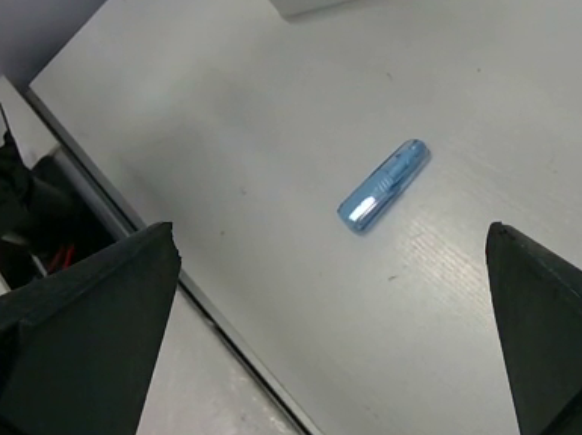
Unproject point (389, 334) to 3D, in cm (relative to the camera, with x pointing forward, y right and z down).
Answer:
(40.7, 6.7, 7.9)

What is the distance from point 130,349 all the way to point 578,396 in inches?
3.31

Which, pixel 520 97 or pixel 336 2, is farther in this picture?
pixel 336 2

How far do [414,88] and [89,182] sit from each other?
34.1cm

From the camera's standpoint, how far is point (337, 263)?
0.447 metres

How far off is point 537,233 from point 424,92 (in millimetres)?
151

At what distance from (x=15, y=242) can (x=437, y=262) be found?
1.243ft

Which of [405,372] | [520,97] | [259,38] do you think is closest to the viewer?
[405,372]

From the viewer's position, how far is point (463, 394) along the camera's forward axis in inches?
14.52

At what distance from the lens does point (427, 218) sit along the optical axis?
0.425 meters

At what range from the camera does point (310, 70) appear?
21.11 inches

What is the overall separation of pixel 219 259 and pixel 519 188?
0.247 meters

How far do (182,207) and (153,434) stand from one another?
0.616ft

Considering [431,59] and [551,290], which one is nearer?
[551,290]

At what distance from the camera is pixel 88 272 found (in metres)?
0.113

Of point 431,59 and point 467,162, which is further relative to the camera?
point 431,59

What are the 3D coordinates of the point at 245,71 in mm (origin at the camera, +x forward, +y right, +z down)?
(577, -44, -143)

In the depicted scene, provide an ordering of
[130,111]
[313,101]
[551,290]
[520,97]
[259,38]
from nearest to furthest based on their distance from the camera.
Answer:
[551,290] < [520,97] < [313,101] < [259,38] < [130,111]

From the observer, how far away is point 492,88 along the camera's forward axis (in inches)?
17.20

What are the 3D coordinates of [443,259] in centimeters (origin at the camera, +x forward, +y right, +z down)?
(40.7, 10.6, 2.9)

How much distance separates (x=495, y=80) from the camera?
438 millimetres

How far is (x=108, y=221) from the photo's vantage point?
1.897 feet

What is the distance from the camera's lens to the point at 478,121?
432 mm
